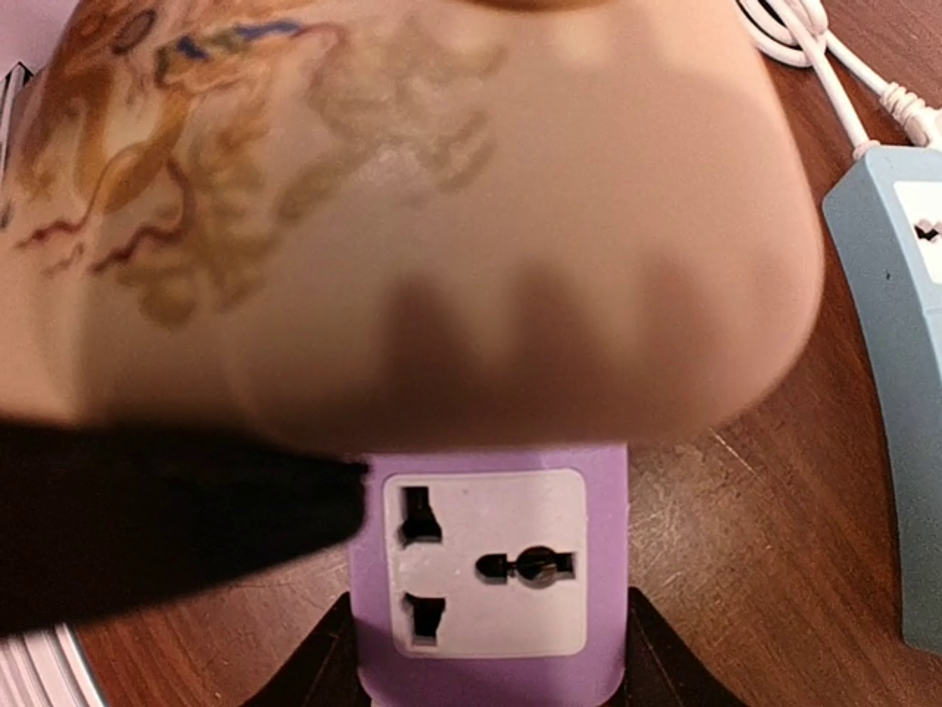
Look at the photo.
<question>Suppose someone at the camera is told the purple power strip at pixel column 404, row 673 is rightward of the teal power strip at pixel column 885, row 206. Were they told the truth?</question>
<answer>no</answer>
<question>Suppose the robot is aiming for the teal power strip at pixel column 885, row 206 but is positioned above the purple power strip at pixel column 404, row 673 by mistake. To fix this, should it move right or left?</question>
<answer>right</answer>
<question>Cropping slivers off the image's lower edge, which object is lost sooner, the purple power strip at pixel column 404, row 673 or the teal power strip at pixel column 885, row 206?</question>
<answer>the purple power strip</answer>
